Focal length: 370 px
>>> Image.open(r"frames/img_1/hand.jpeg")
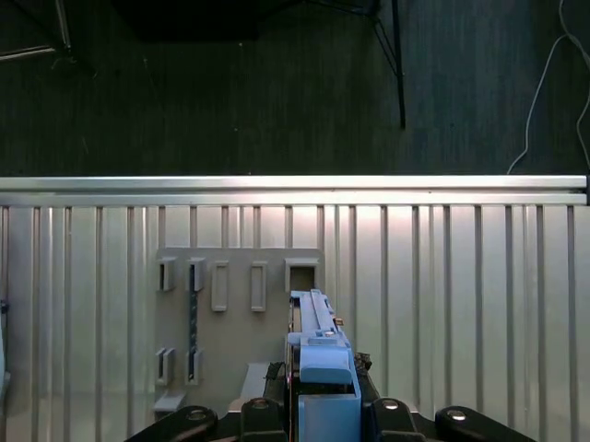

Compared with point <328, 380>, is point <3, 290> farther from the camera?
Yes

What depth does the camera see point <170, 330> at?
443 mm from the camera.

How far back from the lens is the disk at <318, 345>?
Its depth is about 139 mm.

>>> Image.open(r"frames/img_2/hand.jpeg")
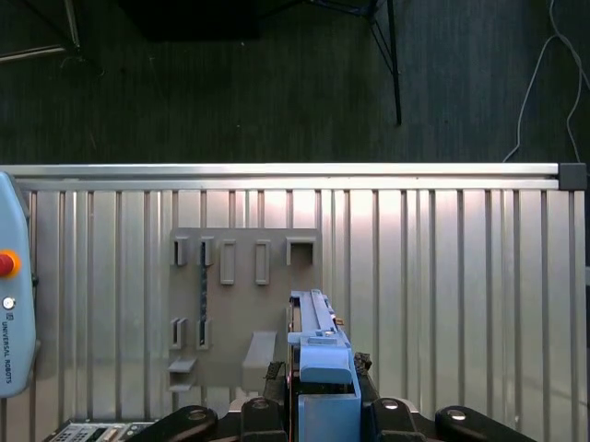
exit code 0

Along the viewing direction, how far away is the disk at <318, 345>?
About 139 mm from the camera.

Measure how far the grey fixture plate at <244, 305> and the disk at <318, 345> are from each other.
Straight line: 368 mm.

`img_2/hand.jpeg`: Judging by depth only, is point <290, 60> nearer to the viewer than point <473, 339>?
No

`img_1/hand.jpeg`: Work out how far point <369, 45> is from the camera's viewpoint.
Maybe 1293 mm.

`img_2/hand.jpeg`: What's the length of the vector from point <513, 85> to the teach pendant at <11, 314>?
About 1618 mm apart.

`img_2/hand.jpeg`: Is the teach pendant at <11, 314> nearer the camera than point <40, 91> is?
Yes

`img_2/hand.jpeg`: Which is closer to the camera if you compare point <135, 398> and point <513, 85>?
Point <135, 398> is closer to the camera.

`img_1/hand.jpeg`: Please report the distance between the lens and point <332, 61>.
The camera is 1290 mm from point <332, 61>.

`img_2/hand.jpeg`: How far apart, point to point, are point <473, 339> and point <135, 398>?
475 mm

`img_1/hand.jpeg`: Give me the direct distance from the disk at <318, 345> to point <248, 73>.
My estimate is 1298 mm.

